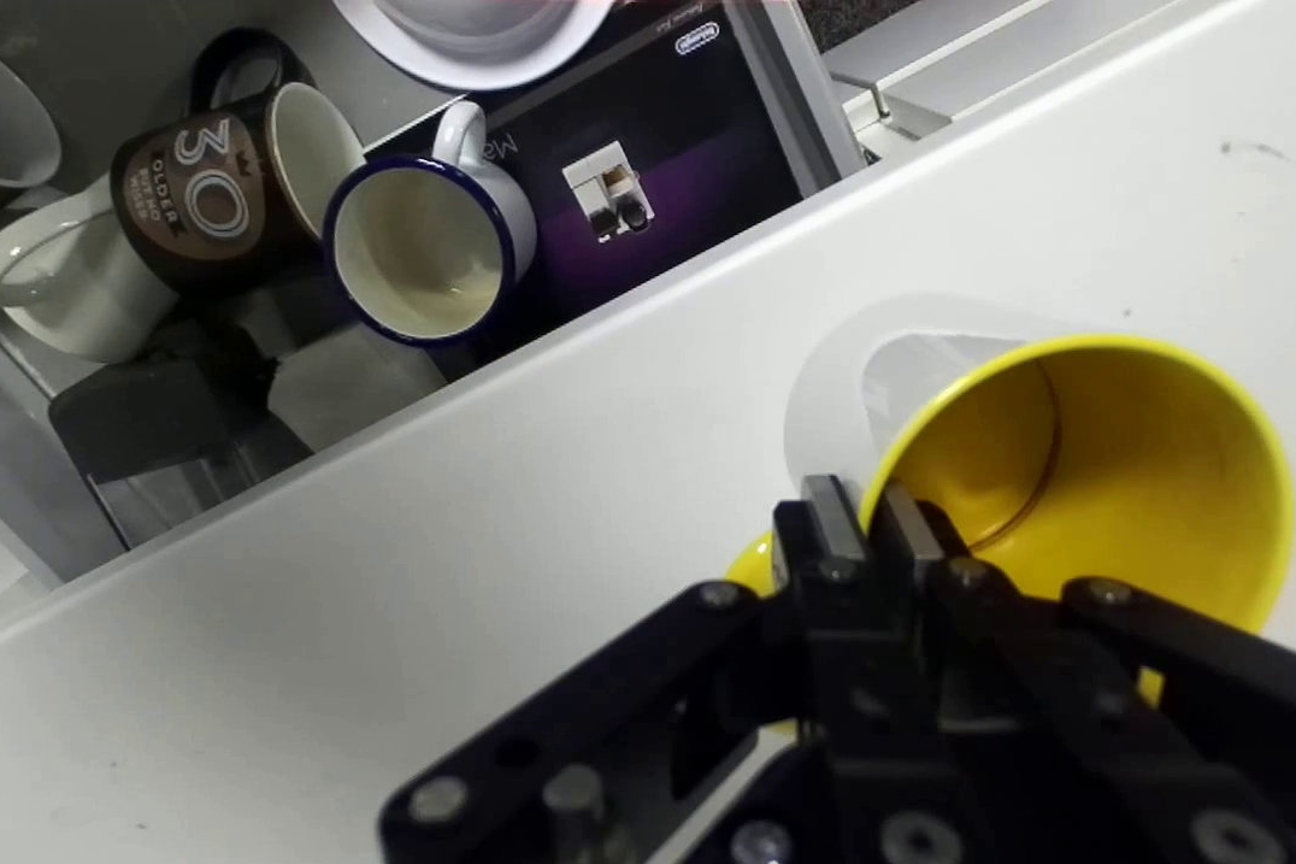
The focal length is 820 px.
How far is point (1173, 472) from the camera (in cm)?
18.3
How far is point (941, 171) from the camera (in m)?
0.261
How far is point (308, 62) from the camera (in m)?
0.436
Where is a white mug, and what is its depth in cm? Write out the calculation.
Position in the image: (56, 269)
Opposite edges: (29, 214), (115, 362)
Size in pixels = √((115 - 29)² + (362 - 214)²) = 171 px
Actual size ≈ 8.8 cm
Depth = focal length × actual size / size in pixels = 820 × 8.8 / 171 = 42.2 cm
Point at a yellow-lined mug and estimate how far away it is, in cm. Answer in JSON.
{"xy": [1094, 453], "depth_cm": 20.9}
